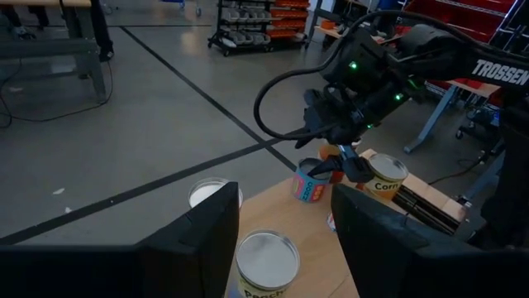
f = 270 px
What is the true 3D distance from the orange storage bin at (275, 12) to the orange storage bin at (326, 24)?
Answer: ~70 inches
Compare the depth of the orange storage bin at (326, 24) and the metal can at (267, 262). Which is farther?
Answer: I'd go with the orange storage bin.
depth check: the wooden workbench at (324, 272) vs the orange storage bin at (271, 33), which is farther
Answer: The farther one is the orange storage bin.
